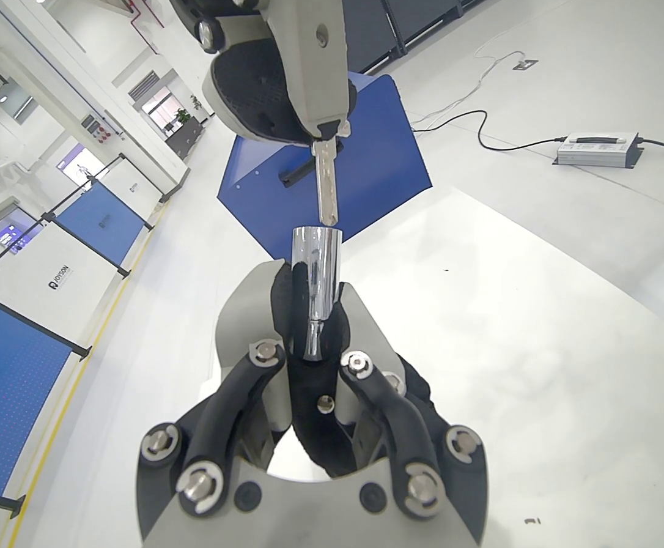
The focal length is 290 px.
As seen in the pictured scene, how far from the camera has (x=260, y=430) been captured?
0.08 meters

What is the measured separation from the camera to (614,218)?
1.01 metres

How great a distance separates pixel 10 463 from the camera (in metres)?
1.78

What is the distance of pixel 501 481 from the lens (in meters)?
0.26

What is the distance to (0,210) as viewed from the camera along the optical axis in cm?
411.5

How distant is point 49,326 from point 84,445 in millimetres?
1625

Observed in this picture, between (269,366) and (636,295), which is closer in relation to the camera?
(269,366)

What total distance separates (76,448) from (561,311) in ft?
9.04

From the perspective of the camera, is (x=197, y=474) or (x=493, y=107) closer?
(x=197, y=474)

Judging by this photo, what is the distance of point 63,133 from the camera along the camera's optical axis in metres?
4.97

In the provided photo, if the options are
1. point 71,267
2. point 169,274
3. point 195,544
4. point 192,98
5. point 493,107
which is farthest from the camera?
point 192,98

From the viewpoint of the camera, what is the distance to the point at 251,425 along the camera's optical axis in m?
0.07

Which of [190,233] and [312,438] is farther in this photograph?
[190,233]

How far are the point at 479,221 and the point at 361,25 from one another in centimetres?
402.4

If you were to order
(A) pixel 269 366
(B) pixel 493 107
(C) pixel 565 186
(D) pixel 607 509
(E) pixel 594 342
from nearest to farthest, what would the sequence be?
(A) pixel 269 366, (D) pixel 607 509, (E) pixel 594 342, (C) pixel 565 186, (B) pixel 493 107

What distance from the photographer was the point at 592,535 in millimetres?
201

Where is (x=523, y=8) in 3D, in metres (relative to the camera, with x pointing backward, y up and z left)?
(-2.767, 2.527, -1.820)

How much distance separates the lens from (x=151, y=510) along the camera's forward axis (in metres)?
0.05

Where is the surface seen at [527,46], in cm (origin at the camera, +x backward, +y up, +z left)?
(-221.0, 170.4, -146.2)

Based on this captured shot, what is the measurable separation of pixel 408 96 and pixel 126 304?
3.66m

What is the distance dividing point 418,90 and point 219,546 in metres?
3.28

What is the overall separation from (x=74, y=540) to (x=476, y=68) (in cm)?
409.3

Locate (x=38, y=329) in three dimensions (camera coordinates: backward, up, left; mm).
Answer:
(-2519, -531, 2841)
